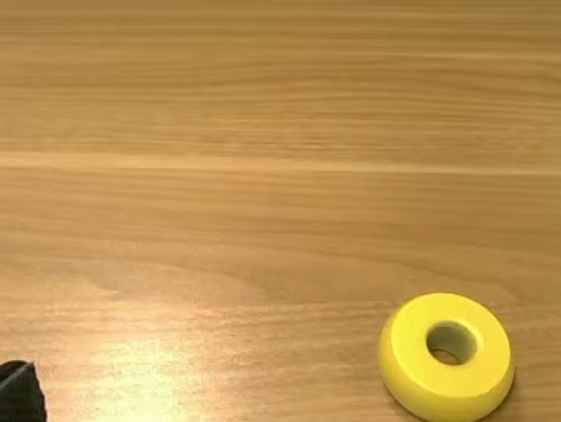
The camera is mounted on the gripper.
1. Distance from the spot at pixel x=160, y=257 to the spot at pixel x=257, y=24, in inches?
7.9 inches
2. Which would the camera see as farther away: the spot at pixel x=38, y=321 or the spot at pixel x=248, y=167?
the spot at pixel x=248, y=167
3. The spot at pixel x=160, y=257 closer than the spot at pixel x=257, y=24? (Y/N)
Y
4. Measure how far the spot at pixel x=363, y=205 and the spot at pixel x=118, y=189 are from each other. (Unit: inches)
4.6 inches
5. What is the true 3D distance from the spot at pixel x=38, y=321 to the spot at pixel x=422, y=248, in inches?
6.3 inches
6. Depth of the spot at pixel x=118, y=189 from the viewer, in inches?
11.8 inches
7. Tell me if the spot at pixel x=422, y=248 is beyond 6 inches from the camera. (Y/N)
Y
